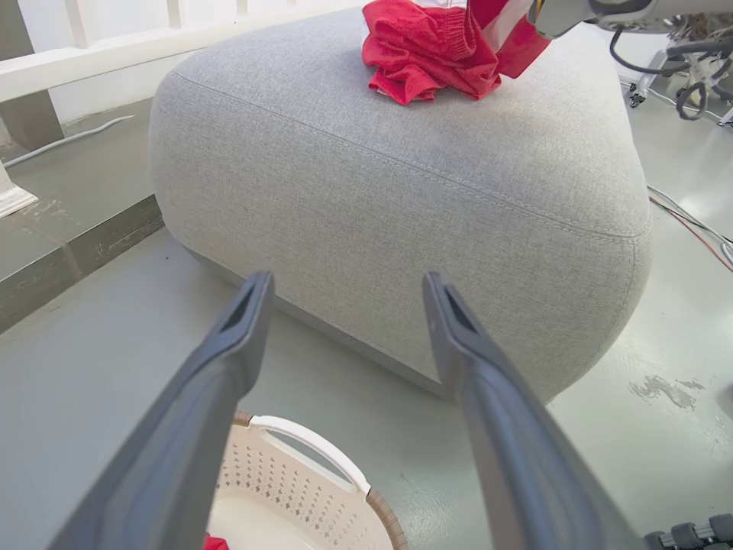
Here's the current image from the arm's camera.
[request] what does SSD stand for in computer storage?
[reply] solid-state drive
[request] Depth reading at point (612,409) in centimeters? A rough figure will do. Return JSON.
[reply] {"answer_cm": 58}
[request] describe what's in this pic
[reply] A wrist camera view between two gripper fingers shows a grey upholstered ottoman with crumpled red fabric on top, and a pale plastic basket on the floor below.
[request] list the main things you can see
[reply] grey ottoman, red cloth, laundry basket, gripper fingers, cables
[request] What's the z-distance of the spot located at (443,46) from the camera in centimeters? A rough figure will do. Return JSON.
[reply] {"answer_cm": 31}
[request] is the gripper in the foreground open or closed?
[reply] Open
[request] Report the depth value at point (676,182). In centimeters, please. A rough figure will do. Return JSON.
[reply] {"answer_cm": 125}
